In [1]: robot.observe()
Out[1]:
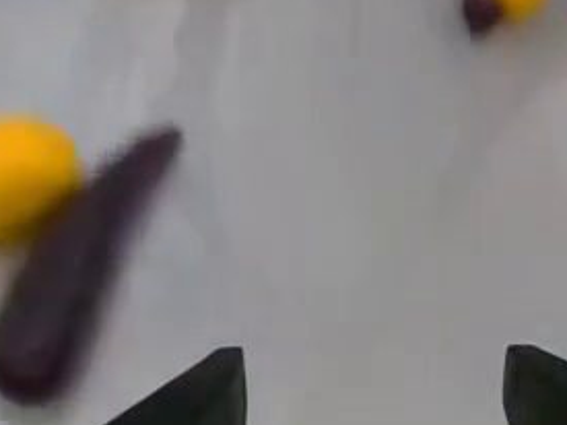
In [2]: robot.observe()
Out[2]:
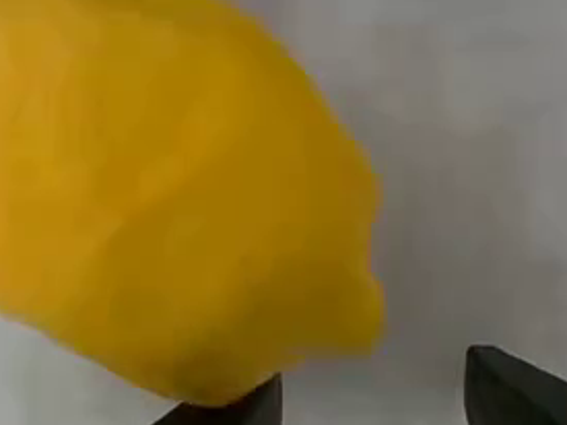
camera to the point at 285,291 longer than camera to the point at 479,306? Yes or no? no
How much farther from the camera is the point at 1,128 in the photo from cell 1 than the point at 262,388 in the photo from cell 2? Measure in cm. 20.5 cm
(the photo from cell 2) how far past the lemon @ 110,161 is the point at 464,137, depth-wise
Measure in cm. 4.0 cm
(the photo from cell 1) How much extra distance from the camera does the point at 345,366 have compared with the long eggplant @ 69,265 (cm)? 4.7 cm
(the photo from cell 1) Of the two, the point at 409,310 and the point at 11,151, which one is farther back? the point at 409,310
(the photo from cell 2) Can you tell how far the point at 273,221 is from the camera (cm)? 7.4 cm
